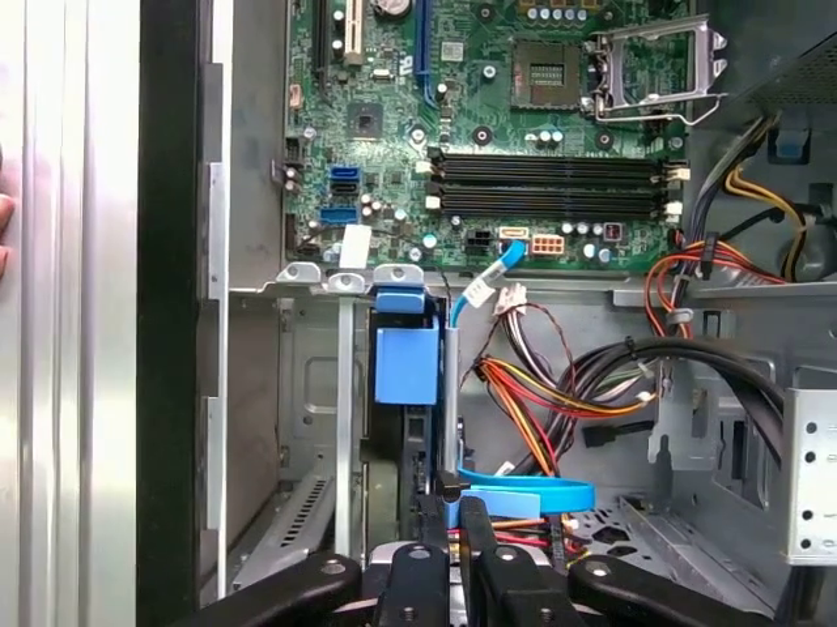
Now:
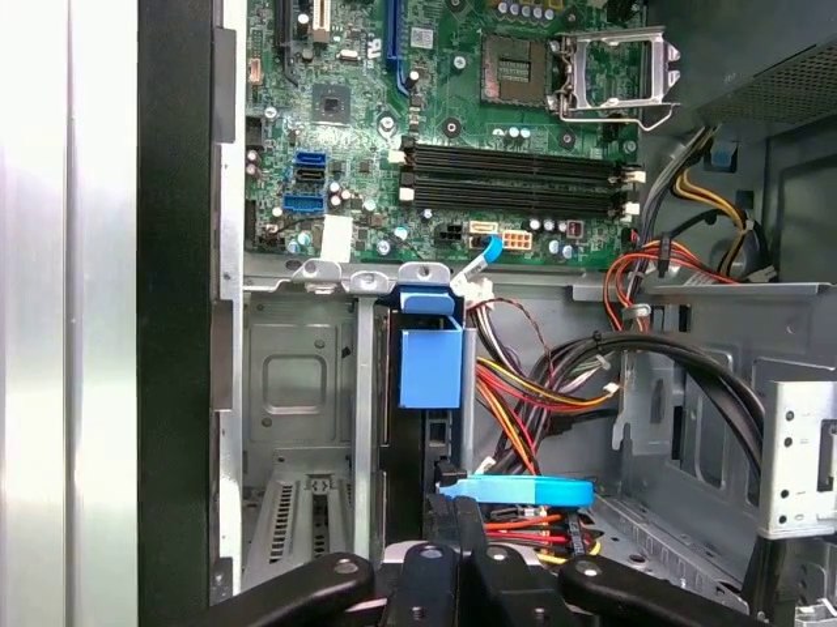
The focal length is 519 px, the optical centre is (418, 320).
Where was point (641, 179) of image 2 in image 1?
[685, 177]
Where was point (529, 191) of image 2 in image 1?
[562, 194]
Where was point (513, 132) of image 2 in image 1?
[544, 136]
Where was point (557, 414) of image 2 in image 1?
[594, 424]
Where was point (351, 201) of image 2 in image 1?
[383, 212]
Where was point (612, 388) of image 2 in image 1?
[646, 397]
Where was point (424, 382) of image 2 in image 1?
[400, 378]
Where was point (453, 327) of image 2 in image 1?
[431, 326]
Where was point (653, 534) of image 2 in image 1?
[685, 556]
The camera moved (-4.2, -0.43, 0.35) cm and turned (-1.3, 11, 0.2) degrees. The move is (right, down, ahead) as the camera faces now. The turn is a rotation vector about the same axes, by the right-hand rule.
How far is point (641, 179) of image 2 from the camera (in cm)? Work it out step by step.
Same point in image 1: (685, 177)
Lens distortion: small
Without the rotation = (685, 177) rotated by (1.3, -11, -0.2) degrees = (570, 175)
Shift in x = 570 - 641 = -71 px
Pixels from centre = 570 - 418 = 152 px
Depth = (focal length · move right - pixels from centre · move ahead) / shift = (519 · (-4.2) - 152 · 0.35) / (-71) = (-2179.8 - 53.2) / (-71) = -2233 / (-71) = 31.5 cm
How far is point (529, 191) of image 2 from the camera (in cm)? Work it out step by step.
Same point in image 1: (562, 194)
Lens distortion: small
Without the rotation = (562, 194) rotated by (1.3, -11, -0.2) degrees = (459, 186)
Shift in x = 459 - 529 = -70 px
Pixels from centre = 459 - 418 = 41 px
Depth = (focal length · move right - pixels from centre · move ahead) / shift = (519 · (-4.2) - 41 · 0.35) / (-70) = (-2179.8 - 14.35) / (-70) = -2194.15 / (-70) = 31.3 cm
